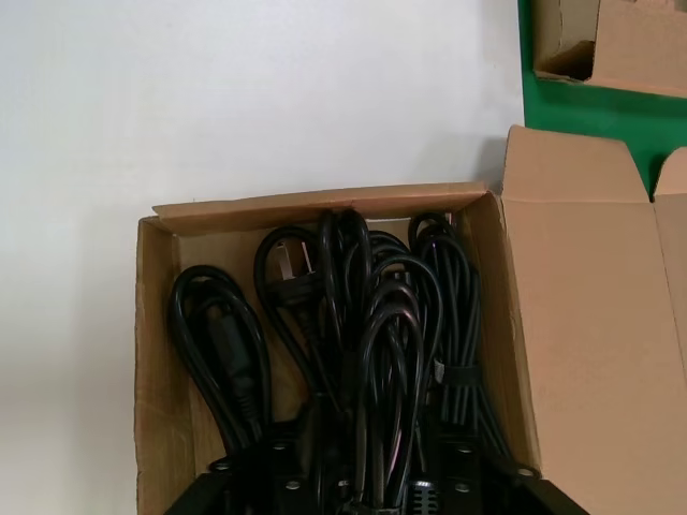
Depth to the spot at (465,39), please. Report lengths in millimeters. 293 mm.
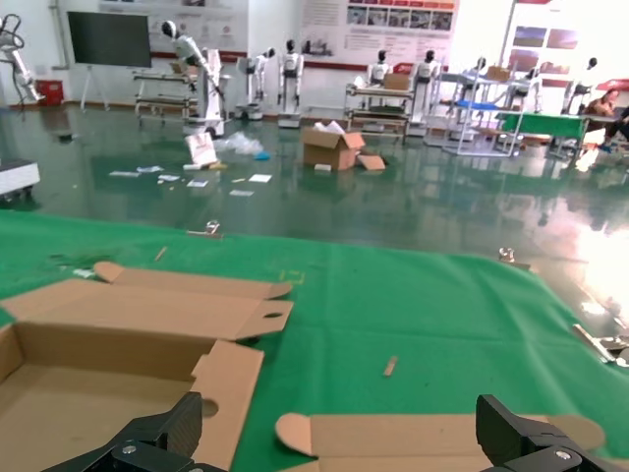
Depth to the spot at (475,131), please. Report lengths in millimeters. 5259 mm.
